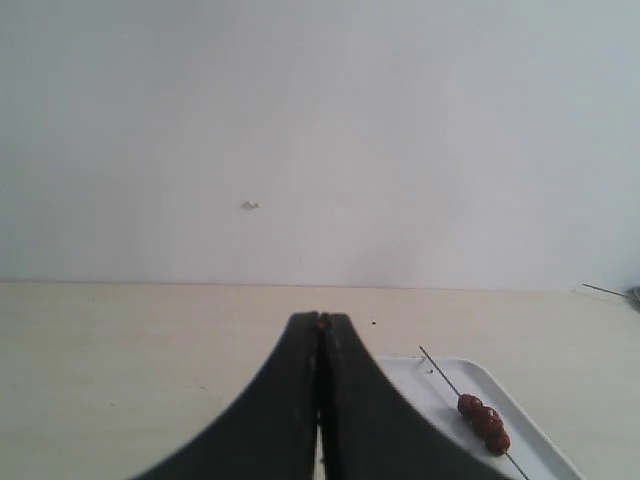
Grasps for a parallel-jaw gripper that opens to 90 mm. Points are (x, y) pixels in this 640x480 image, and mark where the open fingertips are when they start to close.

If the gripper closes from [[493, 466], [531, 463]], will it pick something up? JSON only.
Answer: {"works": false, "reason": "misses"}

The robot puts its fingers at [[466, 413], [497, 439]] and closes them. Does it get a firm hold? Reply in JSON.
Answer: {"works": false, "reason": "too_narrow"}

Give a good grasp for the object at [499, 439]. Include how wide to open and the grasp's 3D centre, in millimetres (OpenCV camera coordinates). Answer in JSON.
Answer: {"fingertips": [[472, 442], [517, 444]], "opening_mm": 46, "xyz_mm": [168, 215, 474]}

